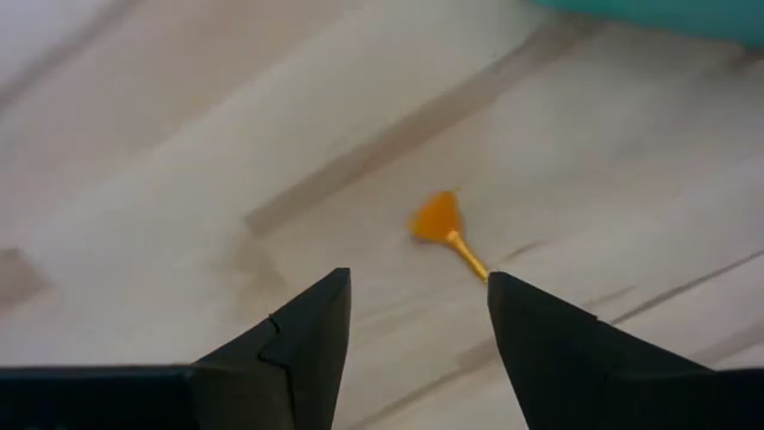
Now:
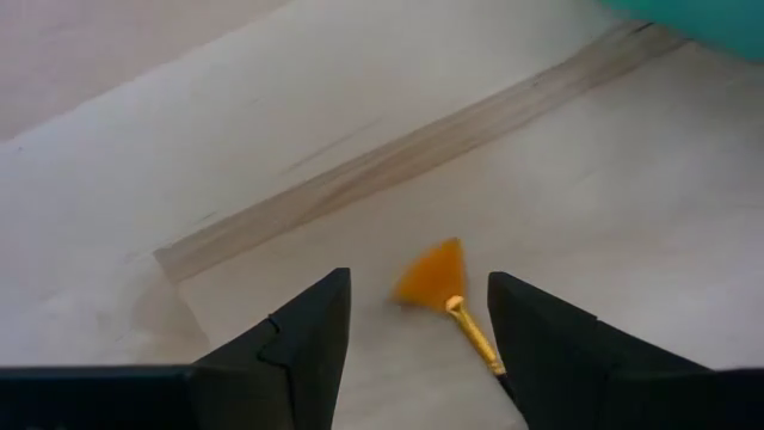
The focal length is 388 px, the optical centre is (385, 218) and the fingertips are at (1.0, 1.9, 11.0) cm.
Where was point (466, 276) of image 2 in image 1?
[460, 216]
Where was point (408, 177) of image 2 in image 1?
[413, 147]
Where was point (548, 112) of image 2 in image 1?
[510, 88]
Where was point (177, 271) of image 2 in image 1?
[260, 229]
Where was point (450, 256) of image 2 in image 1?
[447, 202]
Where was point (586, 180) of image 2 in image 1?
[541, 139]
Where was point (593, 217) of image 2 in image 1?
[551, 165]
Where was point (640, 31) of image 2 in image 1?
[569, 21]
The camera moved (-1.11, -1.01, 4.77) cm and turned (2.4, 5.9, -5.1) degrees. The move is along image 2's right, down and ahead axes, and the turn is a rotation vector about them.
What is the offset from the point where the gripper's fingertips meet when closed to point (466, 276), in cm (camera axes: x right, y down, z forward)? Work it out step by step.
Same point in image 1: (460, 216)
Lens distortion: small
With the camera's turn undone = (460, 216) rotated by (-2.4, -5.9, 5.1) degrees = (418, 237)
Shift in x = 418 - 466 = -48 px
Pixels from centre = 418 - 385 = 33 px
Depth = (focal length * move right - pixels from centre * move ahead) / shift = (388 * (-1.11) - 33 * 4.77) / (-48) = (-430.68 - 157.41) / (-48) = -588.09 / (-48) = 12.3 cm
Right of the camera = (x - centre x) * depth / focal length = (466 - 385) * 12.3 / 388 = 2.6 cm
Down from the camera = (y - centre y) * depth / focal length = (276 - 218) * 12.3 / 388 = 1.8 cm
Offset = (right, down, depth) - fingertips = (2.6, 1.8, 12.3) - (1.0, 1.9, 11.0) = (1.6, -0.1, 1.3) cm
If I closed now, would that point be between the fingertips? maybe
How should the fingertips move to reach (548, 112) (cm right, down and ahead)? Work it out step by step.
Same point in image 1: (510, 88)
Lens distortion: small
With the camera's turn undone = (510, 88) rotated by (-2.4, -5.9, 5.1) degrees = (476, 119)
Shift in x = 476 - 548 = -72 px
Pixels from centre = 476 - 385 = 91 px
Depth = (focal length * move right - pixels from centre * move ahead) / shift = (388 * (-1.11) - 91 * 4.77) / (-72) = (-430.68 - 434.07) / (-72) = -864.75 / (-72) = 12.0 cm
Right of the camera = (x - centre x) * depth / focal length = (548 - 385) * 12.0 / 388 = 5.0 cm
Down from the camera = (y - centre y) * depth / focal length = (112 - 218) * 12.0 / 388 = -3.3 cm
Offset = (right, down, depth) - fingertips = (5.0, -3.3, 12.0) - (1.0, 1.9, 11.0) = (4.0, -5.2, 1.0) cm
If I closed now, would that point be between the fingertips? no
